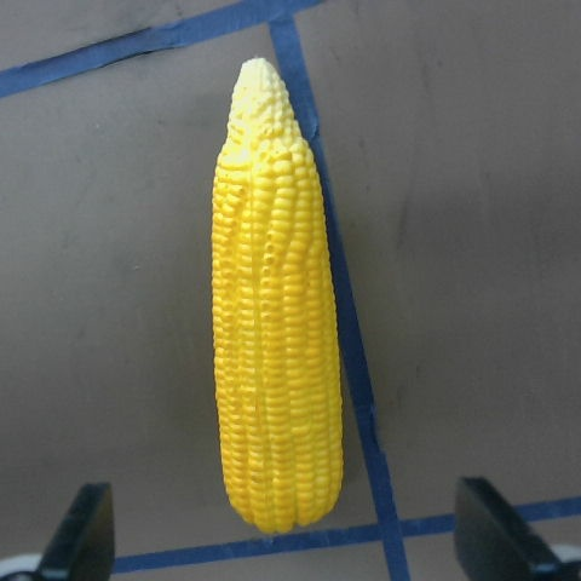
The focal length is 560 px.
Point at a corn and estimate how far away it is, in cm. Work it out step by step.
Pixel: (276, 360)
Opposite edges: (259, 58), (285, 531)
Size in the image = sqrt((285 - 259)^2 + (531 - 58)^2) = 474 px
Actual size: about 18.4 cm
Depth = focal length * actual size / size in the image = 560 * 18.4 / 474 = 21.7 cm
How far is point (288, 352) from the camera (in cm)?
20.8
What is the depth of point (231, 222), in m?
0.204
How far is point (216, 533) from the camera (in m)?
0.283
